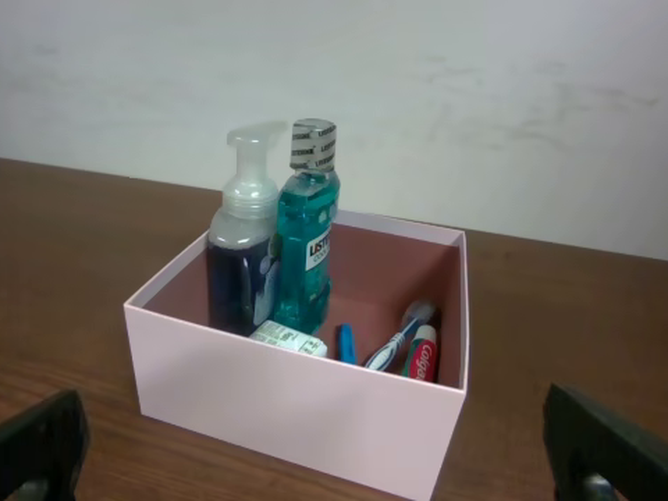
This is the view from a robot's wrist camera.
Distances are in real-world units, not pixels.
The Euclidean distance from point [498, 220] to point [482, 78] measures 183 millimetres.
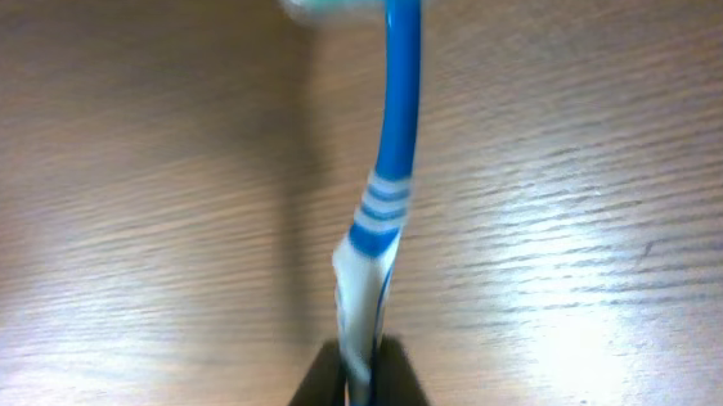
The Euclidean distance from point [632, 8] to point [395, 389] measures 97 millimetres.
